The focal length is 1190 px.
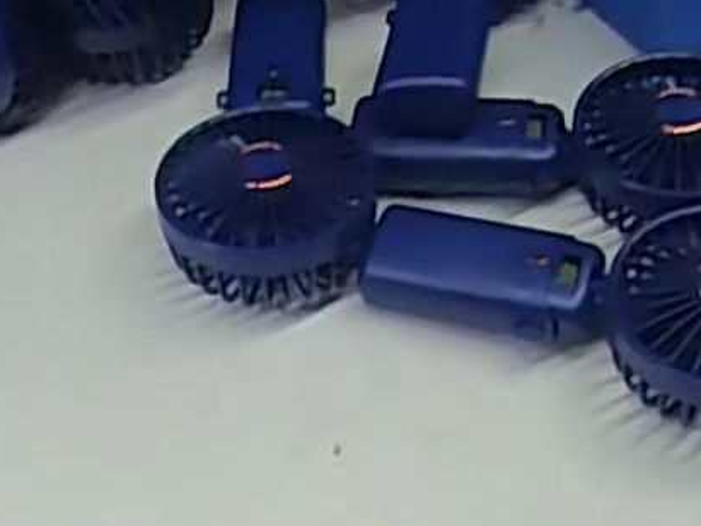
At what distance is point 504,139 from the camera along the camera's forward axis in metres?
0.50

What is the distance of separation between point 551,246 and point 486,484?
9.9 centimetres

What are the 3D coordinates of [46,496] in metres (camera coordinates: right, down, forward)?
(-0.110, 0.085, 0.442)

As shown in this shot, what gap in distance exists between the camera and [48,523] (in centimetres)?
43.5

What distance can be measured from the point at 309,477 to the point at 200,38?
250 mm

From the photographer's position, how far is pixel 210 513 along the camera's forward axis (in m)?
0.43

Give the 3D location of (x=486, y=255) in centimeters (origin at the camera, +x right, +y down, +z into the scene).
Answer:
(5.4, -0.3, 47.2)

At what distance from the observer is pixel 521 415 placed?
448 mm

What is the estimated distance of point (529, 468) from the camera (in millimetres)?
435

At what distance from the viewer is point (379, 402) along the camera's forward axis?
1.503 ft

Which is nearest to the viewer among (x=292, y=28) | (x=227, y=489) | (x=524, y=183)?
(x=227, y=489)

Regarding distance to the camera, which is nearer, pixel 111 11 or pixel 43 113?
pixel 111 11

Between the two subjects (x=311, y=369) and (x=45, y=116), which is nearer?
(x=311, y=369)

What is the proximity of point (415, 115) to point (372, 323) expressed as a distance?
0.303 feet

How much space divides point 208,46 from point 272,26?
0.127 feet

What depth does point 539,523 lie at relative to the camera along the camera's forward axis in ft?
1.38

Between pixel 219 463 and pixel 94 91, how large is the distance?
0.722 ft

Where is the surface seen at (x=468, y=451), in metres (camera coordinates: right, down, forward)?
(0.044, 0.070, 0.442)

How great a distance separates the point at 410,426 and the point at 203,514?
0.270 ft

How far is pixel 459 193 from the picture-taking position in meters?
0.52

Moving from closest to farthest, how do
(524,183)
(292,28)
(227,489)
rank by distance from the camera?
(227,489)
(524,183)
(292,28)

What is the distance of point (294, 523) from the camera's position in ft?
1.41
